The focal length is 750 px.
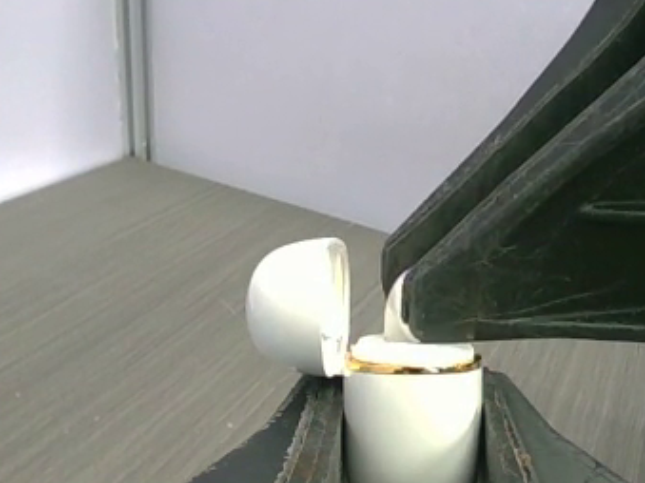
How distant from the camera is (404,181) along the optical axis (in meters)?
0.86

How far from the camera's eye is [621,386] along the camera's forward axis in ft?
1.98

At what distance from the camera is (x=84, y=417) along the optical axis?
53.9cm

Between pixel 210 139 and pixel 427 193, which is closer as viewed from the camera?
pixel 427 193

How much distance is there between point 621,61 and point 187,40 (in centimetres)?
86.4

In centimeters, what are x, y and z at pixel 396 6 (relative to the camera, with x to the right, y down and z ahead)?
(8.0, -24.7, 80.3)

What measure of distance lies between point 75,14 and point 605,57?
86.9cm

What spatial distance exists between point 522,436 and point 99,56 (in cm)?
94.7

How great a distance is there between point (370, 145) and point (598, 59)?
73.1 centimetres

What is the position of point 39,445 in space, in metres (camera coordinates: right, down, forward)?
(-0.184, 0.135, 0.510)

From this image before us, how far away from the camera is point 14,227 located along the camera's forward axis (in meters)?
0.80

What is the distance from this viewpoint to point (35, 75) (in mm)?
890

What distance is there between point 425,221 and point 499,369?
1.639ft

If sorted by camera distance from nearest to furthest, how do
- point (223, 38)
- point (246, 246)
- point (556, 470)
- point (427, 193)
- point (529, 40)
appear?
point (556, 470) < point (529, 40) < point (246, 246) < point (427, 193) < point (223, 38)

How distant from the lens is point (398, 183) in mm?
868

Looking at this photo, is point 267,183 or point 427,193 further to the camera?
point 267,183

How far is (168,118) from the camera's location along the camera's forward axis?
1.01 meters

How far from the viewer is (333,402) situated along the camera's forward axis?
0.12m

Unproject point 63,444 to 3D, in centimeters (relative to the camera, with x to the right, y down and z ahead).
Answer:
(-16.9, 13.4, 51.1)

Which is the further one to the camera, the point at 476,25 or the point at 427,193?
the point at 427,193

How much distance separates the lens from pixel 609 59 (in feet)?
0.47

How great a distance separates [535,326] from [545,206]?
0.073 feet

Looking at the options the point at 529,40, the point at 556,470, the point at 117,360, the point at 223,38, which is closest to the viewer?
the point at 556,470
